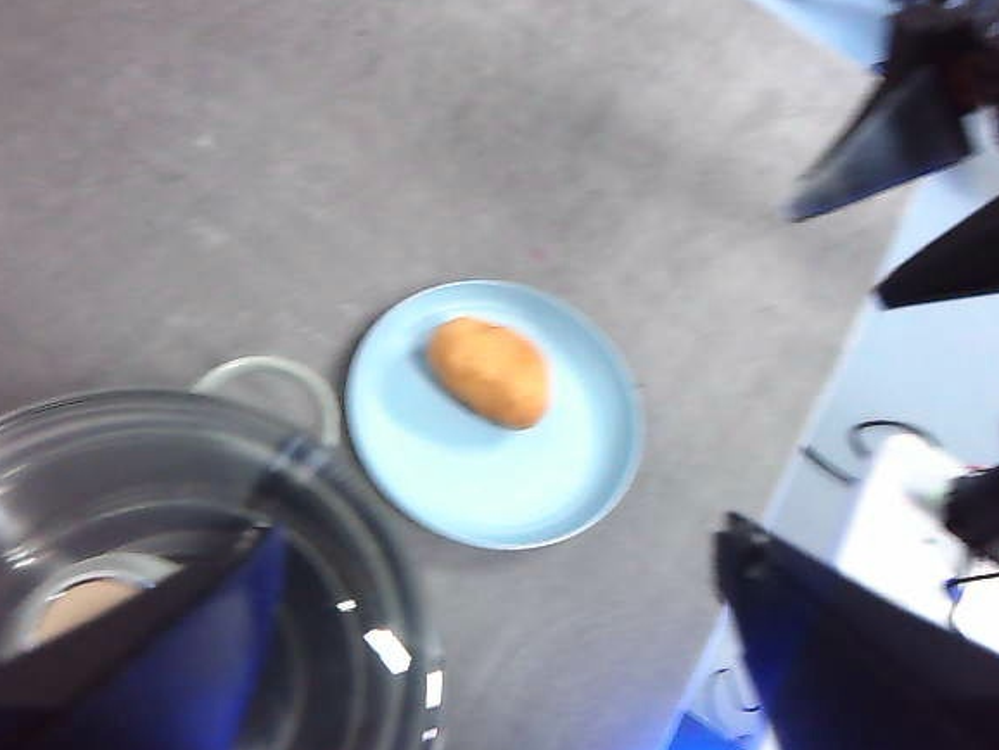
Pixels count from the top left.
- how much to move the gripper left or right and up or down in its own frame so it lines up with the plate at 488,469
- It's 0.8 cm left and 16.5 cm down in the gripper's frame.
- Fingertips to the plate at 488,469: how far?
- About 39.2 cm from the plate at 488,469.
